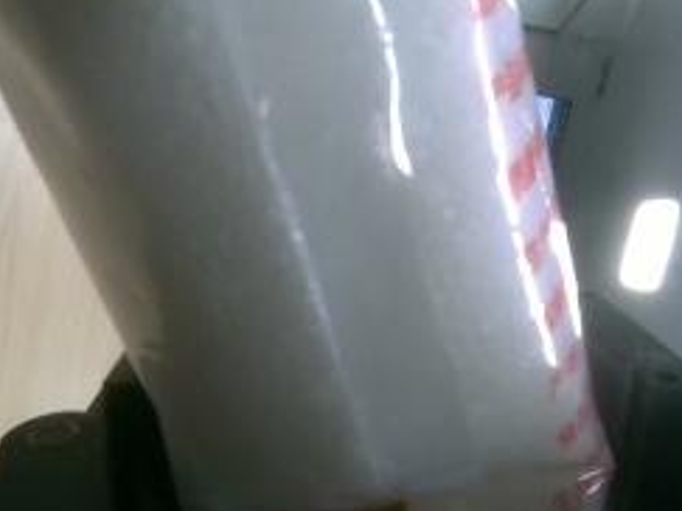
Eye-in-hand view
**Can you tell how far the surface at [326, 310] is from the camera?**
approx. 67 millimetres

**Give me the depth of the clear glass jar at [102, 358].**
can't see any clear glass jar

